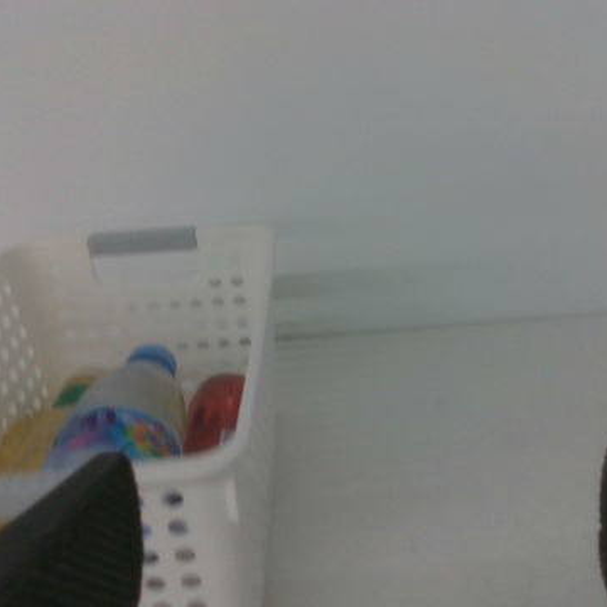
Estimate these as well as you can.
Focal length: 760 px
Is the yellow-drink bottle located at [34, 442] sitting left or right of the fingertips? Left
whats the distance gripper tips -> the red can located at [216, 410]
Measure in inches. 14.7 inches
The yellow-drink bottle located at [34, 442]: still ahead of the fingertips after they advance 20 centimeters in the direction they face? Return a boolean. True
